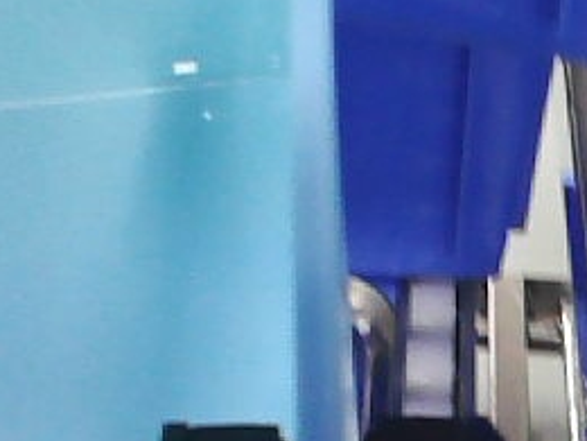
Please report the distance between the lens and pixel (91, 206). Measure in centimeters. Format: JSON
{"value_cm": 24.3}

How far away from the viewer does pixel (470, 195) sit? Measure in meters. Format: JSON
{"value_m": 0.523}

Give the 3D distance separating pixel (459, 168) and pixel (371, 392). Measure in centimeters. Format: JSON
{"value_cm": 11.4}

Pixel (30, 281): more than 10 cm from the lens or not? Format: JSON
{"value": true}

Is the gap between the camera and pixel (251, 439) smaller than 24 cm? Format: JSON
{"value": true}

